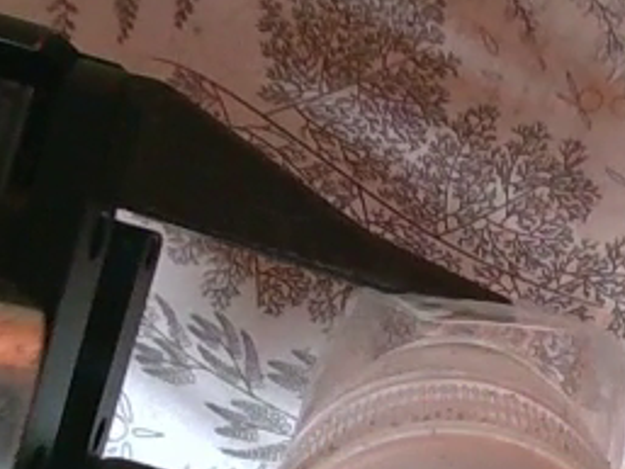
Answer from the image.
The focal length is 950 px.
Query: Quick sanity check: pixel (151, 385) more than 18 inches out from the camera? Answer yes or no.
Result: no
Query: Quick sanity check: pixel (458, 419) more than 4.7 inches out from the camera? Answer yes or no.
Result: no
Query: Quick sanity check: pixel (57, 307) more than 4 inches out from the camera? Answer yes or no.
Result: yes
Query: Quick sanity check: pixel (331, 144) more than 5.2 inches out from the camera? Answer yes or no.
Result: yes
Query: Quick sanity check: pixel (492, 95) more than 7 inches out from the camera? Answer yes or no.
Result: yes
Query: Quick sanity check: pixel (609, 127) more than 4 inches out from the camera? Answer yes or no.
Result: yes
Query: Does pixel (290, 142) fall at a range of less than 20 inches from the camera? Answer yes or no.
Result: yes
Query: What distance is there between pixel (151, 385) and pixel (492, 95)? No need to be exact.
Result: 5 inches
